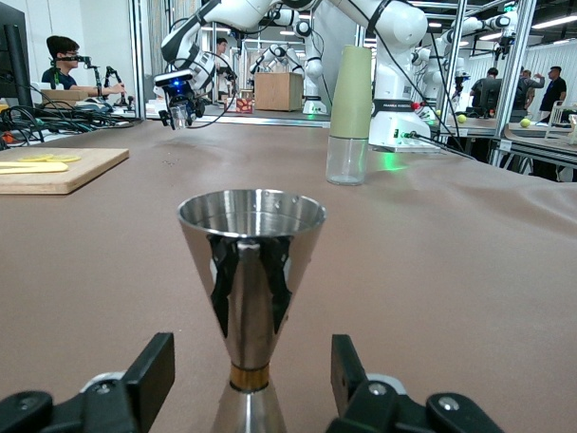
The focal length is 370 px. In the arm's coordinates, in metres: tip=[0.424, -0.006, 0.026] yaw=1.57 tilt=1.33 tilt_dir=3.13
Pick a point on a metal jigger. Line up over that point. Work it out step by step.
Metal jigger: pixel (251, 237)
Where the gripper would land: (253, 418)
Offset right in the image ≈ 0.001 m
Offset up in the image ≈ -0.044 m, ignoring height (the point only appears above the landing spot because of the viewpoint)
Image right, in the arm's axes = (cos(yaw), sin(yaw)) = (cos(1.57), sin(1.57)) = (0.001, 1.000)
Image up, in the arm's axes = (-sin(yaw), cos(yaw)) = (-1.000, 0.001)
Move = offset right · image right + offset up · image up = 0.001 · (0.001, 1.000) + (-0.044) · (-1.000, 0.001) = (0.044, 0.001) m
Goal = tip + move = (0.424, -0.006) + (0.044, 0.001) = (0.468, -0.005) m
Distance to move = √(0.044² + 0.001²) = 0.044 m
Lined up before the move (within 0.02 m)? 0.044 ≥ 0.02, so no
